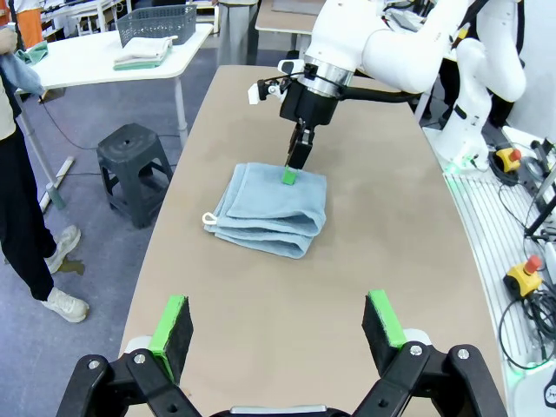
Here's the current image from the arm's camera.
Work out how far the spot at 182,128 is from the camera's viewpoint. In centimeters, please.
139.9
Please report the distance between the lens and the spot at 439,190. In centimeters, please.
63.5
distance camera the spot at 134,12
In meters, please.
1.042
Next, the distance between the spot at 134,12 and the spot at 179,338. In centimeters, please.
141.7
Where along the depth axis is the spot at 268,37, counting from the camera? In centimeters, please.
325.5
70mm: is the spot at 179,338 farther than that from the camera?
yes
